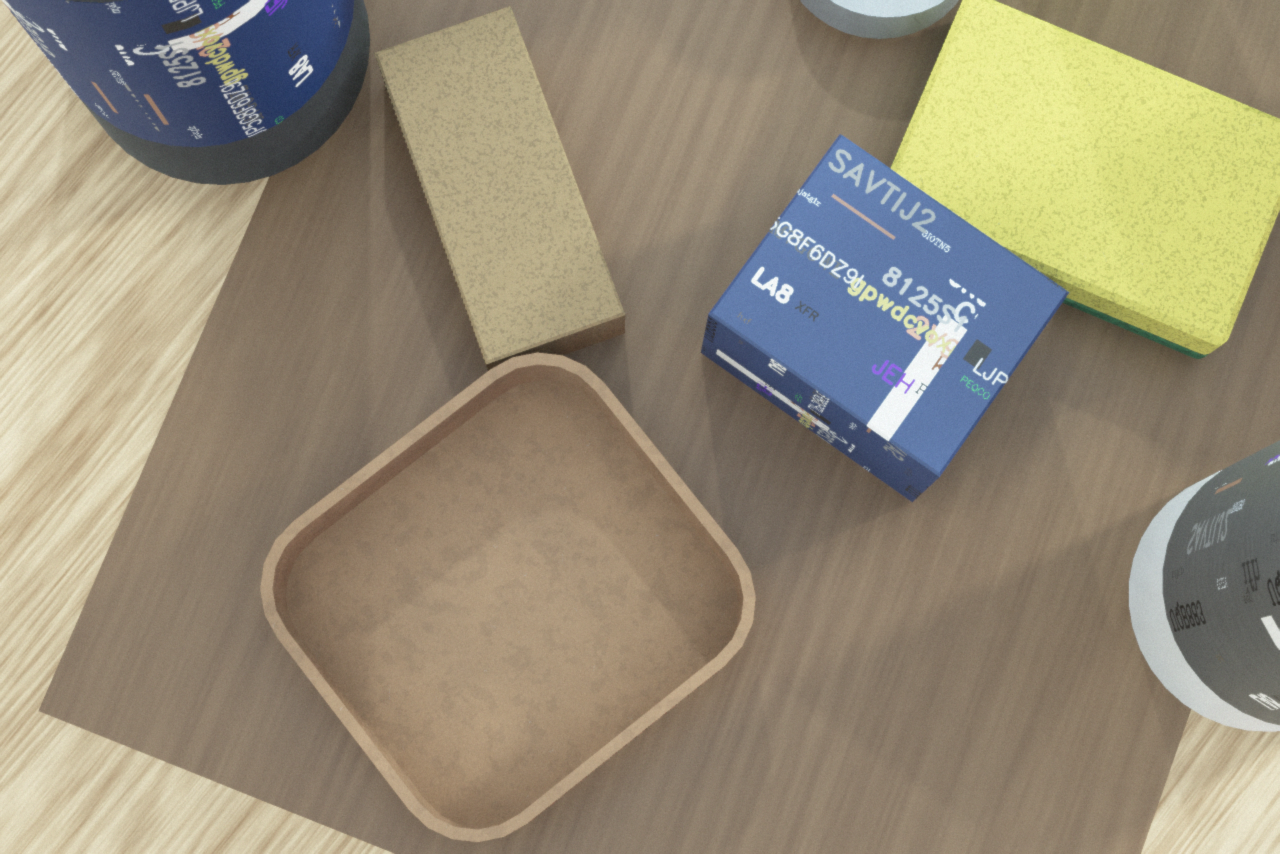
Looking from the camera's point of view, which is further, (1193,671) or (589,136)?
(589,136)

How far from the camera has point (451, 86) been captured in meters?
0.627

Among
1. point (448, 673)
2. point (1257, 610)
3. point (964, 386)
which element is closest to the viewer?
point (1257, 610)

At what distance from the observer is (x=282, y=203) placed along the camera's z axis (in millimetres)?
650

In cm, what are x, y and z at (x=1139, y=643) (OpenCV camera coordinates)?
(14.4, 6.2, 63.0)

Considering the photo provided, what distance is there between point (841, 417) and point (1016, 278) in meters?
0.060

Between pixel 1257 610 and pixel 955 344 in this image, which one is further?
pixel 955 344

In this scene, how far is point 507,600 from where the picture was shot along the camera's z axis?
62.9cm

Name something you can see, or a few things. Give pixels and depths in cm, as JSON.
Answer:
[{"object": "tray", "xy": [507, 596], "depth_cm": 62.9}]

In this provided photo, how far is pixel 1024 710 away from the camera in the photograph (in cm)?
62.8

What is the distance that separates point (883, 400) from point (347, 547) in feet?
0.530

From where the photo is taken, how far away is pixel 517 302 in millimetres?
617

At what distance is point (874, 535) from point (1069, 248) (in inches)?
3.91

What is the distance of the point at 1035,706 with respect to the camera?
24.75 inches

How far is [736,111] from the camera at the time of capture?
2.151ft

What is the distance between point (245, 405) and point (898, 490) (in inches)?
7.55

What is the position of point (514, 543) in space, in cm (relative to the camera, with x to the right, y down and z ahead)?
(-3.6, 3.4, 63.1)

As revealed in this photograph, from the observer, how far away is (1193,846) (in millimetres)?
623
